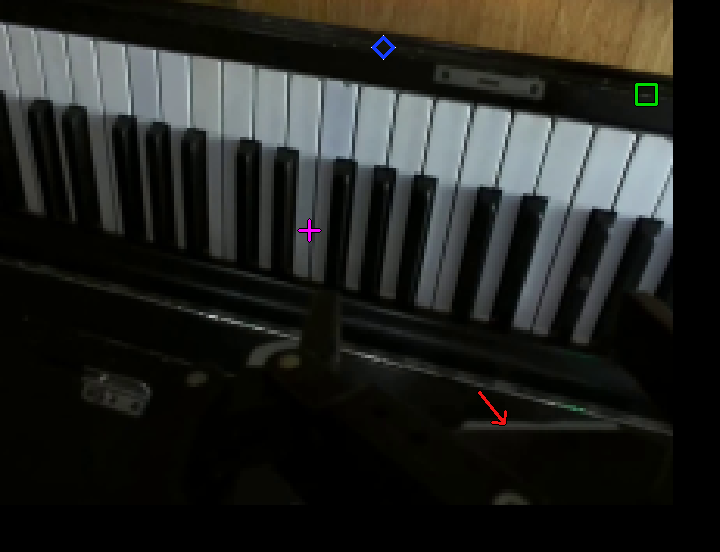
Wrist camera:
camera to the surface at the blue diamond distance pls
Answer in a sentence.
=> The surface at the blue diamond sits 331 mm from the camera.
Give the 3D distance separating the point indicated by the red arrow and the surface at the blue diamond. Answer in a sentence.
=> The point indicated by the red arrow and the surface at the blue diamond are 246 mm apart.
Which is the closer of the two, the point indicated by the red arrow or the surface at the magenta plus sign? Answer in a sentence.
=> In this photo, of the point indicated by the red arrow and the surface at the magenta plus sign, the one closer to the camera is the point indicated by the red arrow.
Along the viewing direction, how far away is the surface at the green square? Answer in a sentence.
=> The surface at the green square sits 288 mm from the camera.
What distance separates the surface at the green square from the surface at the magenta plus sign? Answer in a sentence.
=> The vector from the surface at the green square to the surface at the magenta plus sign has a length of 230 mm.
